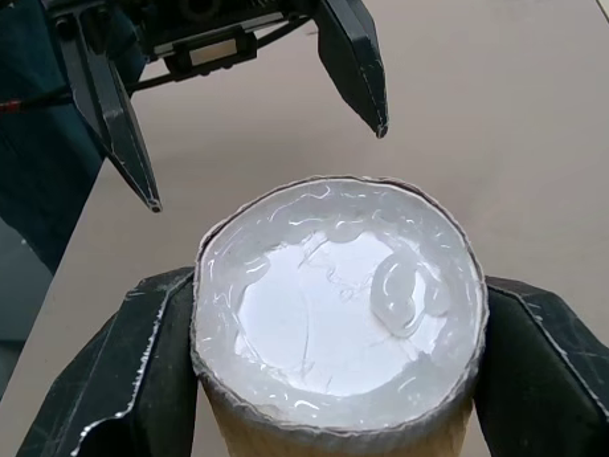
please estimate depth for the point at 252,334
It's roughly 3.3 inches from the lens.
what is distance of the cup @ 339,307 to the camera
Estimated at 3.5 inches.
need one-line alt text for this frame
A black gripper holds a tan, cup-like object with a shiny translucent ring on its white end, while a second gripper hangs above a beige surface.
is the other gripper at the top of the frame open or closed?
Open
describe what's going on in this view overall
Black jaws at the bottom of the frame hold a round tan object whose white end faces the camera, with a lumpy, glossy, clear material around its rim. Another black two-fingered gripper is at the top left, not holding anything. The background is a mostly bare beige surface, with something dark blue at the left edge.
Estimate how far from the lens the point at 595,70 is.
15.3 inches or so.
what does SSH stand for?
Secure Shell
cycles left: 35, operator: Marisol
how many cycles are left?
35 cycles
